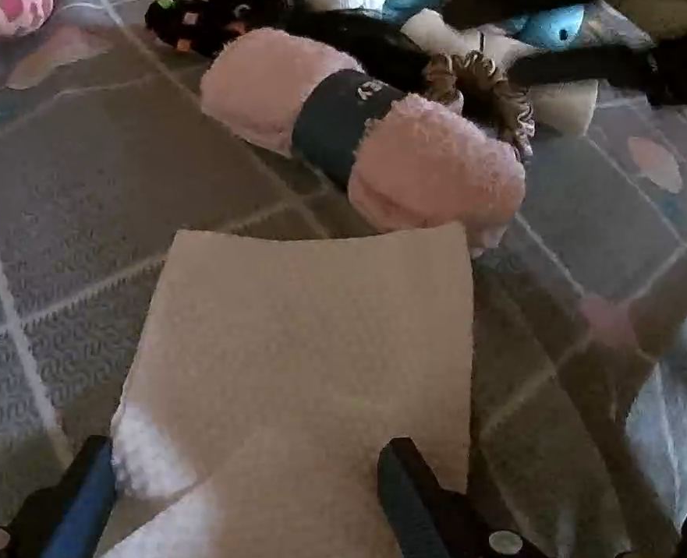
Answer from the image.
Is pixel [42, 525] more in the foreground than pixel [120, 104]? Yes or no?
yes

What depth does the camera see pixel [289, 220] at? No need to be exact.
Pixel [289, 220] is at a depth of 164 mm.

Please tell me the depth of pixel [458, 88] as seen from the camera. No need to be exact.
Measured from the camera, pixel [458, 88] is 196 mm away.

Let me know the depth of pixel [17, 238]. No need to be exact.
The distance from the camera to pixel [17, 238] comes out to 138 mm.

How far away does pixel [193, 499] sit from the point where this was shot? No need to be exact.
Looking through the camera, pixel [193, 499] is about 99 mm away.

